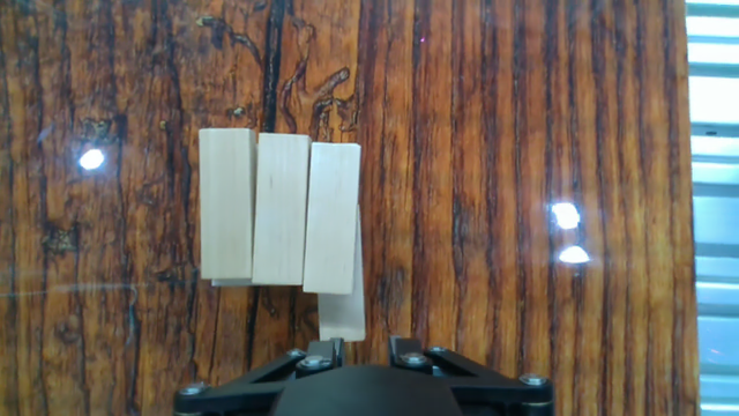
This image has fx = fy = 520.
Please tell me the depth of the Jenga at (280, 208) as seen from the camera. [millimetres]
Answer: approximately 258 mm
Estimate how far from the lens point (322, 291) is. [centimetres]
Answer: approximately 25.8 cm
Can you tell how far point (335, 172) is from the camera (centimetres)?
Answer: approximately 25.9 cm
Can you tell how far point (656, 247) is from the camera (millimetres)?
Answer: approximately 346 mm
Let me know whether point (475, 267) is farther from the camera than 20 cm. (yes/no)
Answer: yes
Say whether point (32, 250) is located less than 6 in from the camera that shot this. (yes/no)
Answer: no
